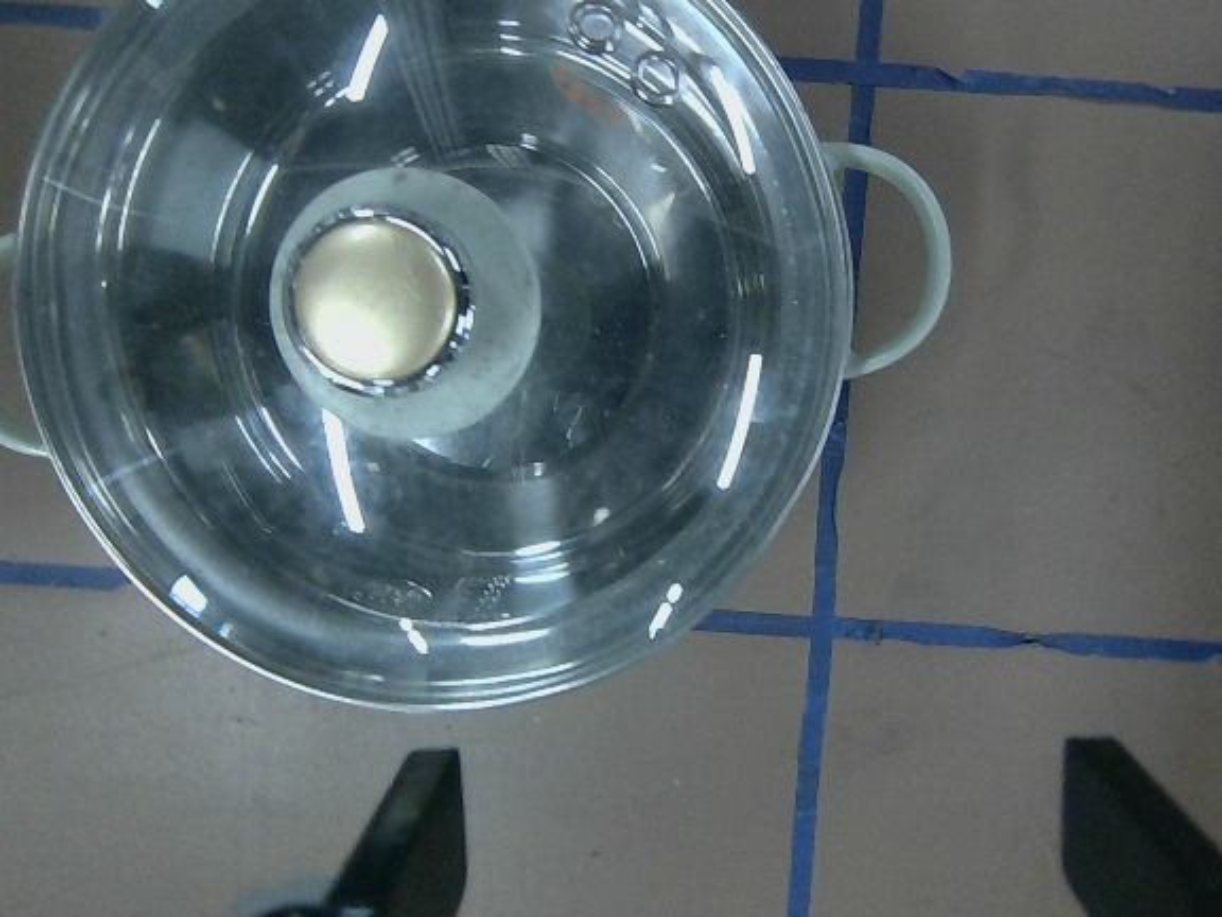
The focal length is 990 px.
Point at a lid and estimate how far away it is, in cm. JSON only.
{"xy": [435, 260], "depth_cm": 22.5}
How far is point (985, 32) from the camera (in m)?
0.409
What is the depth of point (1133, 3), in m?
0.408
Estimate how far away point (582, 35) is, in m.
0.319
